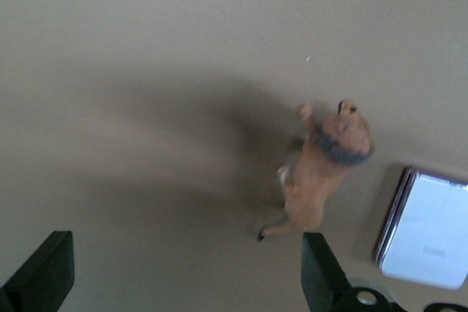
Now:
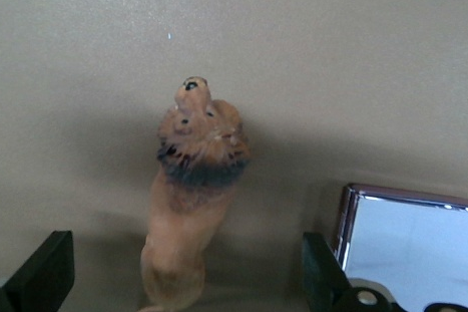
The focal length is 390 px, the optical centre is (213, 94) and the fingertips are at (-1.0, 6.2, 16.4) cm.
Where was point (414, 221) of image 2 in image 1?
[447, 196]
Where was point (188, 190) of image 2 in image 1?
[334, 165]
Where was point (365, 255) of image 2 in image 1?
[413, 213]
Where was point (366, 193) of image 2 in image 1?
[420, 173]
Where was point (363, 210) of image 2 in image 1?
[416, 185]
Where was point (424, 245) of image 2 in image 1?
[451, 210]
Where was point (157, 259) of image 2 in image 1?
[305, 200]
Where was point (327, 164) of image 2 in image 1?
[396, 152]
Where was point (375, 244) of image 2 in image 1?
[420, 207]
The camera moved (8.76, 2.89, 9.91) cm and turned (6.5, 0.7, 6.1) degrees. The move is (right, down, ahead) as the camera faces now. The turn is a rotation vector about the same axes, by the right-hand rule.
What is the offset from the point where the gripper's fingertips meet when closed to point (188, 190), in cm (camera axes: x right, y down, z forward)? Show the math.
Same point in image 1: (334, 165)
Lens distortion: small
Corrected for the turn = (334, 165) rotated by (-6.5, -0.7, -6.1) degrees = (341, 198)
Disparity in x = 341 - 188 = 153 px
Pixels from centre = 341 - 213 = 128 px
Depth = (focal length * move right - pixels from centre * move ahead) / disparity = (390 * 8.76 - 128 * 9.91) / 153 = (3416.4 - 1268.48) / 153 = 2147.92 / 153 = 14.0 cm
Right of the camera = (x - centre x) * depth / focal length = (188 - 213) * 14.0 / 390 = -0.9 cm
Down from the camera = (y - centre y) * depth / focal length = (190 - 94) * 14.0 / 390 = 3.4 cm
From the fingertips = (right, down, depth) - fingertips = (-0.9, 3.4, 14.0) - (-1.0, 6.2, 16.4) = (0.1, -2.8, -2.4) cm
Is that point where the fingertips would close? no
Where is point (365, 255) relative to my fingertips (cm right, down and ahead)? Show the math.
Same point in image 1: (413, 213)
Lens distortion: small
Corrected for the turn = (413, 213) rotated by (-6.5, -0.7, -6.1) degrees = (429, 239)
Disparity in x = 429 - 365 = 64 px
Pixels from centre = 429 - 213 = 216 px
Depth = (focal length * move right - pixels from centre * move ahead) / disparity = (390 * 8.76 - 216 * 9.91) / 64 = (3416.4 - 2140.56) / 64 = 1275.84 / 64 = 19.9 cm
Right of the camera = (x - centre x) * depth / focal length = (365 - 213) * 19.9 / 390 = 7.8 cm
Down from the camera = (y - centre y) * depth / focal length = (255 - 94) * 19.9 / 390 = 8.2 cm
From the fingertips = (right, down, depth) - fingertips = (7.8, 8.2, 19.9) - (-1.0, 6.2, 16.4) = (8.8, 2.0, 3.5) cm
Is that point where the fingertips would close? no
